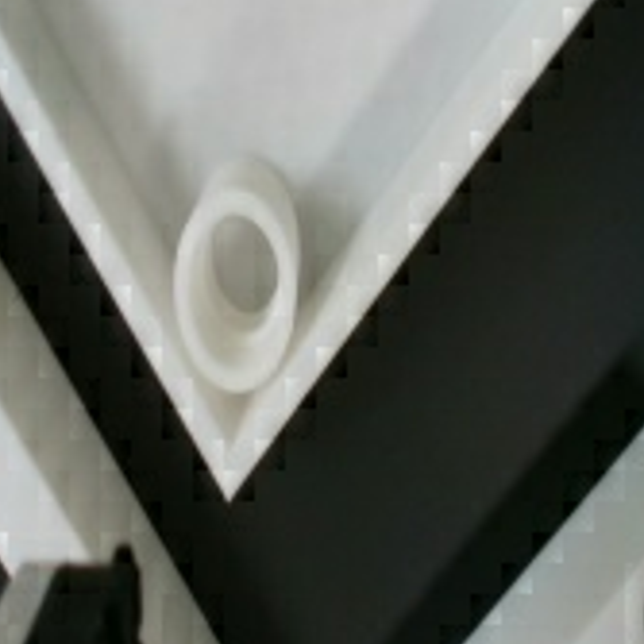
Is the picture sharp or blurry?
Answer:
The picture is rather blurry, with blocky compression marks along the edges.
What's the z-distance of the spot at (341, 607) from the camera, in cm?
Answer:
About 21.4 centimetres from the camera.
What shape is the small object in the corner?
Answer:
It is a short, hollow tube with a round opening.
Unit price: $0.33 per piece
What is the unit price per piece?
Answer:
The unit price is $0.33 per piece.
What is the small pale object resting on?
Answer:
A white surface with raised edges, in its corner
